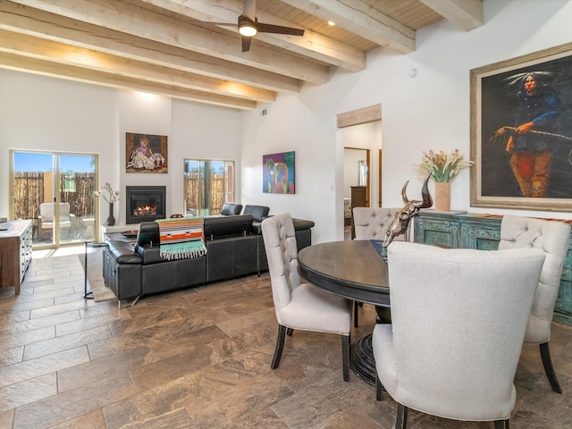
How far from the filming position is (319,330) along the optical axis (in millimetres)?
2121

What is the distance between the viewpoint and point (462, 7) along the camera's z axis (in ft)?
11.4

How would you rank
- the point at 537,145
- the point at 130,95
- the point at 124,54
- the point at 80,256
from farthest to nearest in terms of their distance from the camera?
1. the point at 130,95
2. the point at 80,256
3. the point at 124,54
4. the point at 537,145

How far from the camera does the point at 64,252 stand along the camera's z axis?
21.4 ft

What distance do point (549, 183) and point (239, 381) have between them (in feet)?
11.9

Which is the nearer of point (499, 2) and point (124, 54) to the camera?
point (499, 2)

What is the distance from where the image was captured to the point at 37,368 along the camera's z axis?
2287 millimetres

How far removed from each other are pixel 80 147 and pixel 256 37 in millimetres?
5178

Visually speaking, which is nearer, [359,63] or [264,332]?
[264,332]

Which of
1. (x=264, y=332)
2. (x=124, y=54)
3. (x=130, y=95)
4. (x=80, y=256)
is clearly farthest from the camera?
(x=130, y=95)

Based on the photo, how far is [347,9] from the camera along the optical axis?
3588 mm

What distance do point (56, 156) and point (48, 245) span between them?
1932 millimetres

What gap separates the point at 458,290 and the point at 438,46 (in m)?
4.28

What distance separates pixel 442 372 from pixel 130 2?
15.5ft

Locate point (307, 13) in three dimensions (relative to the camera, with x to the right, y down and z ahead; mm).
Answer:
(271, -2587, 4074)

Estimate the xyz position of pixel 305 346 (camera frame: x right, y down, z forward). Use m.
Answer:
(0.16, 1.09, 2.60)

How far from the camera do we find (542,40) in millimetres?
3346

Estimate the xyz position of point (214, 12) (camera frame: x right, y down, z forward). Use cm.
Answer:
(-79, -222, 346)

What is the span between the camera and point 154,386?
2.08 metres

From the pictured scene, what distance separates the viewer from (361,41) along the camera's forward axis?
485cm

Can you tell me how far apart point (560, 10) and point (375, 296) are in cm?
373

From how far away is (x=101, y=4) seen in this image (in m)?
3.61

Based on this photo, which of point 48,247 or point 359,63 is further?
point 48,247
